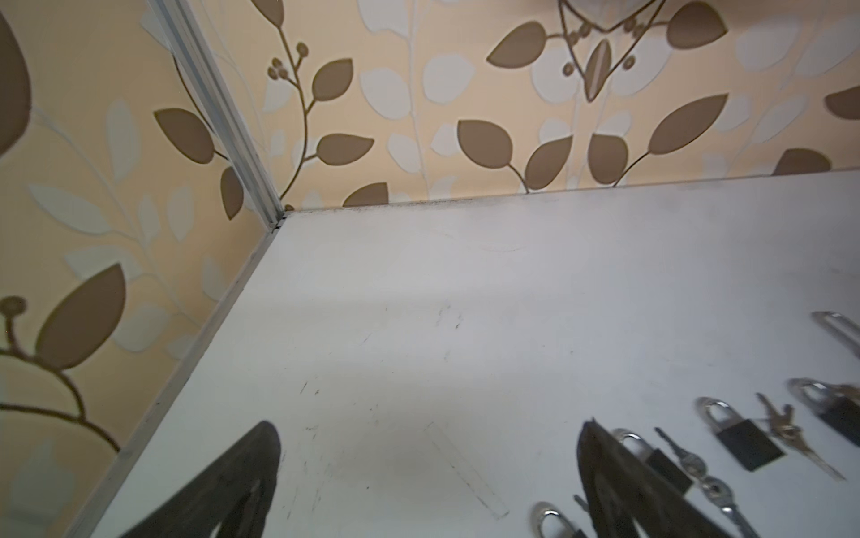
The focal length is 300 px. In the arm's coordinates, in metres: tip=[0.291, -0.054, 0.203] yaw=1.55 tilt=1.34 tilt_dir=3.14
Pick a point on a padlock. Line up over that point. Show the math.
Padlock: at (739, 434)
Going straight down, the gripper lands: below the image
Error right in the image ≈ 0.249 m
Error up in the image ≈ 0.067 m
Image right, in the arm's axes = (cos(yaw), sin(yaw)) = (cos(1.55), sin(1.55)) = (0.021, 1.000)
Image up, in the arm's axes = (-sin(yaw), cos(yaw)) = (-1.000, 0.021)
Move = error right × image right + error up × image up = 0.249 × (0.021, 1.000) + 0.067 × (-1.000, 0.021) = (-0.062, 0.250) m
Target = tip + move = (0.291, -0.054) + (-0.062, 0.250) = (0.229, 0.196) m
Distance to move = √((-0.062)² + 0.250²) = 0.258 m
Lined up before the move (within 0.02 m)? 0.258 ≥ 0.02, so no
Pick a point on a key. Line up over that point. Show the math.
Key: at (784, 417)
Going straight down, the gripper lands: below the image
Error right in the image ≈ 0.300 m
Error up in the image ≈ 0.080 m
Image right, in the arm's axes = (cos(yaw), sin(yaw)) = (cos(1.55), sin(1.55)) = (0.021, 1.000)
Image up, in the arm's axes = (-sin(yaw), cos(yaw)) = (-1.000, 0.021)
Move = error right × image right + error up × image up = 0.300 × (0.021, 1.000) + 0.080 × (-1.000, 0.021) = (-0.074, 0.302) m
Target = tip + move = (0.291, -0.054) + (-0.074, 0.302) = (0.217, 0.248) m
Distance to move = √((-0.074)² + 0.302²) = 0.311 m
Lined up before the move (within 0.02 m)? 0.311 ≥ 0.02, so no
